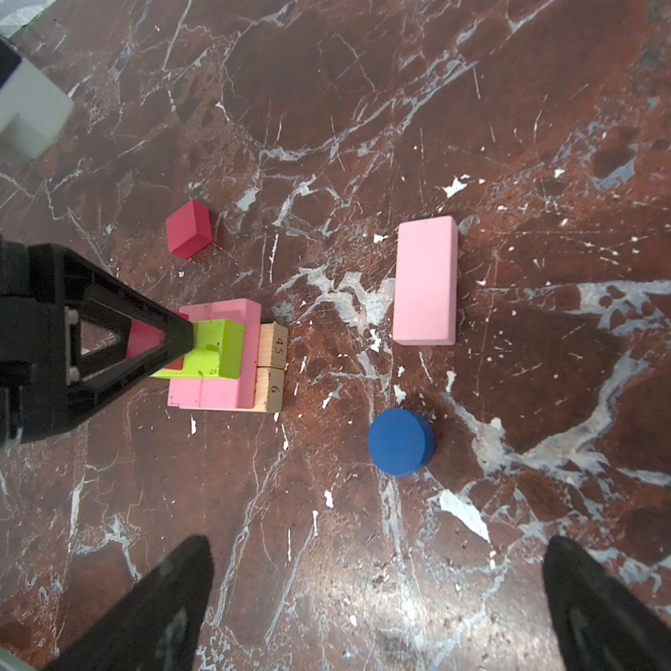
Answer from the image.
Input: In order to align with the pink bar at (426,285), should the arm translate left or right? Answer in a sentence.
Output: To grasp the pink bar at (426,285), the jaws have to slide right.
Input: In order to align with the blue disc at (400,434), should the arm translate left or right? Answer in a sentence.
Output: To grasp the blue disc at (400,434), the jaws have to slide right.
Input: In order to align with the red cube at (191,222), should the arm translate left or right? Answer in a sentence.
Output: To grasp the red cube at (191,222), the jaws have to slide left.
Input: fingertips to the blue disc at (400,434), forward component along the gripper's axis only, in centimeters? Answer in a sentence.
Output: The along-axis distance from the fingertips to the blue disc at (400,434) works out to 8.2 centimeters.
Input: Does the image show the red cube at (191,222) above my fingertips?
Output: Yes.
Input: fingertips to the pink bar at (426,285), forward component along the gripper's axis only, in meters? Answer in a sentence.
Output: The approach-axis offset between the TCP and the pink bar at (426,285) is 0.120 meters.
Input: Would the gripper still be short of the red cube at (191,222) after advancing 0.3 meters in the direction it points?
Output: No
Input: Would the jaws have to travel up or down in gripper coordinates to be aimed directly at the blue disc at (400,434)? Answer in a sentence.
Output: To aim directly at the blue disc at (400,434), the end effector must shift, in its own frame, down.
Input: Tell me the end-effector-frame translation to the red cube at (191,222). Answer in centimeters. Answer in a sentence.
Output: Using the gripper's own axes, the move from the fingertips to the red cube at (191,222) is 13.2 centimeters left, 3.3 centimeters up and 22.8 centimeters forward.
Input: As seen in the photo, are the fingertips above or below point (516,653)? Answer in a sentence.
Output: The fingertips appear above point (516,653) in the photo.
